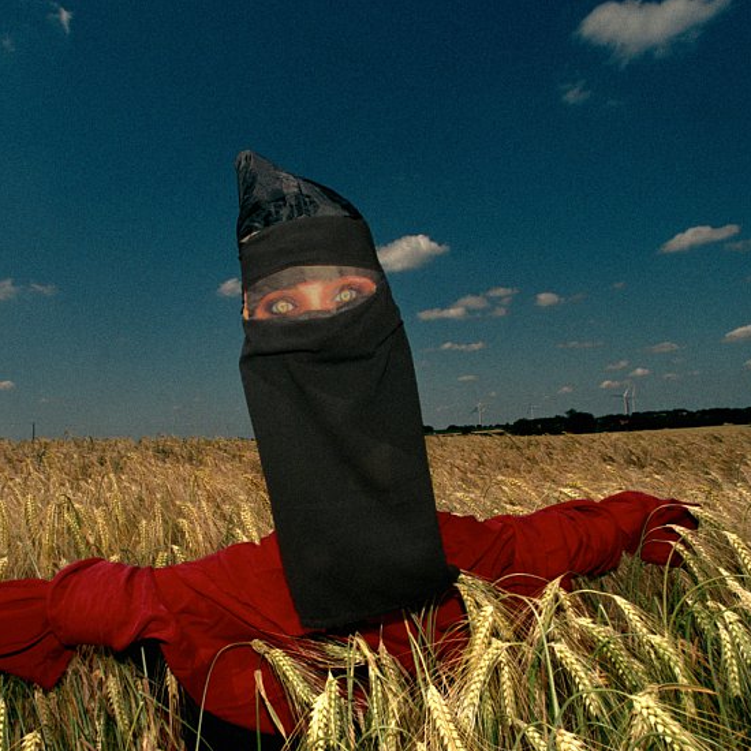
Input: Is the red fabric sleeve @ (567, 538) small enough across to fit a 6.4 cm opening? Return a boolean.
Output: false
Input: Before the grasp: does the black hood @ (332, 403) fit within a 20 cm grip aperture? Return a boolean.
Output: false
Input: From where this photo was taken, how far away is the black hood @ (332, 403), in cm? Just the number.
Output: 125
Input: How long is the black hood @ (332, 403) physically, in cm? Just the number.
Output: 88
Input: Checking: how far is the red fabric sleeve @ (567, 538) from my camera right now, in cm? Just the number.
Output: 142
